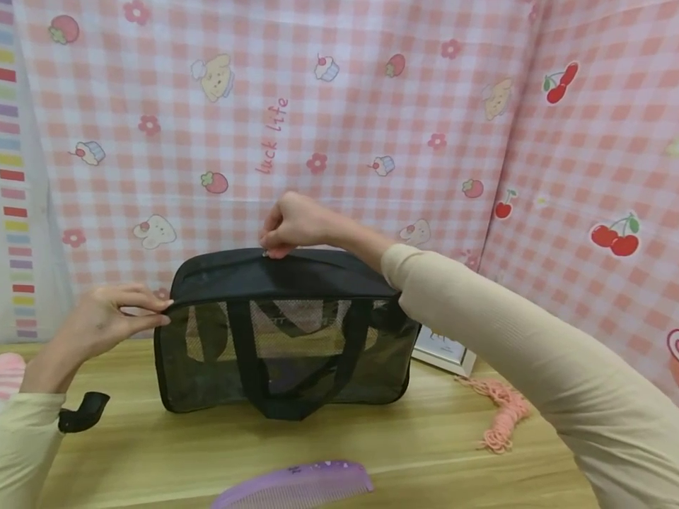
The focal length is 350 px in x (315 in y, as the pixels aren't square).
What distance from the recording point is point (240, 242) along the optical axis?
658mm

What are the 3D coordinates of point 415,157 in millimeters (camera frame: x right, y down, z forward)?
(142, -205, 690)

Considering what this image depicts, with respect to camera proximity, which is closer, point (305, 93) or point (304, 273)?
point (304, 273)

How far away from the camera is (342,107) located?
0.614 m

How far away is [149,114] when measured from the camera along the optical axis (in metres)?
0.537

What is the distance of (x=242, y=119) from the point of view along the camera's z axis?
578 mm

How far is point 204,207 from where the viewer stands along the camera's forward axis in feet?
2.016

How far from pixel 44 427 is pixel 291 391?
11.85 inches

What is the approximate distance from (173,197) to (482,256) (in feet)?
2.151

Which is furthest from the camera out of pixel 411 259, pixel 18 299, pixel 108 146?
pixel 18 299

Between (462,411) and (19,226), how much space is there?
813 millimetres

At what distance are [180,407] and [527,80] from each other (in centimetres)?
89.1

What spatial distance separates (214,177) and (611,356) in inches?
22.32

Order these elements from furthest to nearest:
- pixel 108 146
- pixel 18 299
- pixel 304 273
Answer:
pixel 18 299 → pixel 108 146 → pixel 304 273

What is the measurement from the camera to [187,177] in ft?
1.924

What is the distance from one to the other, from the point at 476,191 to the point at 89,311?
702mm

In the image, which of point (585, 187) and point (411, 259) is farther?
point (585, 187)

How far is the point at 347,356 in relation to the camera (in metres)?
0.463

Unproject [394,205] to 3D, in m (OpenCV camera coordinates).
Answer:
(0.108, -0.108, 0.724)

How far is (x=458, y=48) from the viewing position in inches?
25.12

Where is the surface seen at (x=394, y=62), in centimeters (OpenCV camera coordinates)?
(9.1, -36.1, 61.0)

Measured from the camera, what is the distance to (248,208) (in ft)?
2.085
